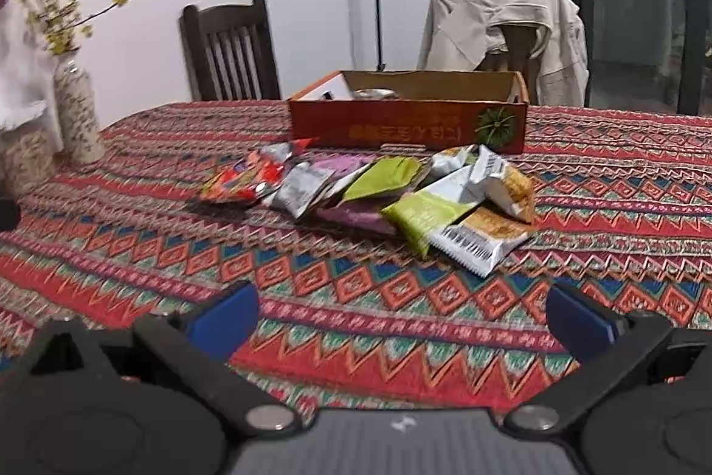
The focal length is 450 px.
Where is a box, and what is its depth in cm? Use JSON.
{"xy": [439, 110], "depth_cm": 58.2}
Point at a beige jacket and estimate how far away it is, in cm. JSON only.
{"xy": [466, 17], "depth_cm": 138.8}
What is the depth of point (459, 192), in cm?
43.2
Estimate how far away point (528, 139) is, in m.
0.639
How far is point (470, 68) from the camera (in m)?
1.423
